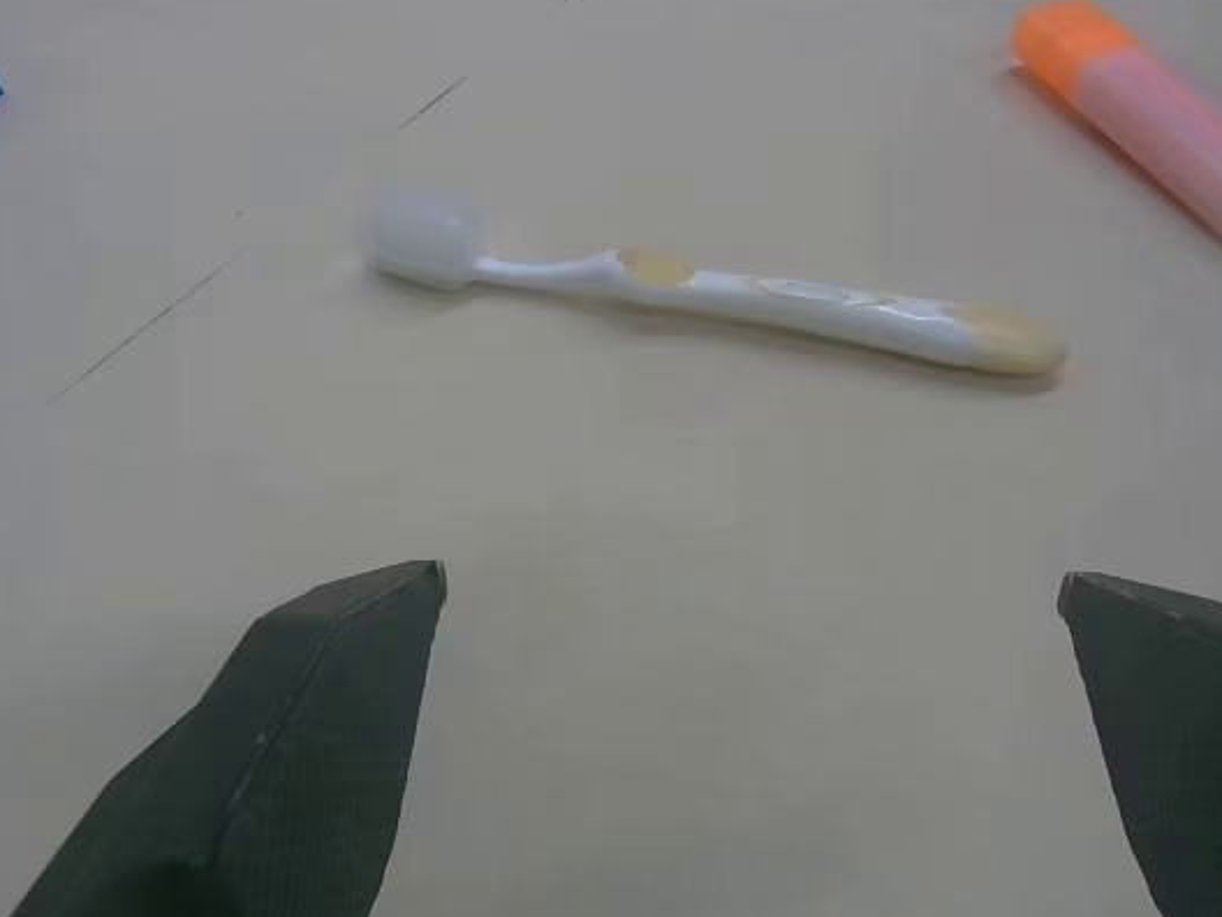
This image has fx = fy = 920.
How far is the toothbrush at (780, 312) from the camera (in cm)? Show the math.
True size ~ 18.7 cm
Edge pixels: (370, 230), (1057, 368)
Size in the image = sqrt((1057 - 370)**2 + (368 - 230)**2) = 701 px
Depth = focal length * true size / size in the image = 920 * 18.7 / 701 = 24.5 cm
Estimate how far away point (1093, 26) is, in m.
0.289
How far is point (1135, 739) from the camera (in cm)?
8.7
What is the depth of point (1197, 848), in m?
0.076
